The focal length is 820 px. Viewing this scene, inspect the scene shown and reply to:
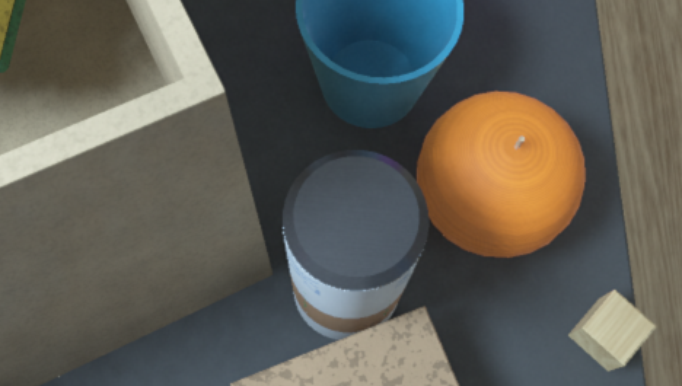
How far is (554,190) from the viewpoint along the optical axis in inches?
14.48

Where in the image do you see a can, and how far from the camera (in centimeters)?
(353, 239), 29.1 centimeters

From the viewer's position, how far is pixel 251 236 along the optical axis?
0.343m

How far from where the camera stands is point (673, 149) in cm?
137.8

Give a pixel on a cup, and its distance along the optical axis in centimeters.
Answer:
[378,25], 44.9 centimeters

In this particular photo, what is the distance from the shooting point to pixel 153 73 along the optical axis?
0.453 meters

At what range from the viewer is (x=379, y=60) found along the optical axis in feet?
1.500

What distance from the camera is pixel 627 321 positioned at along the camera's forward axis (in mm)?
393
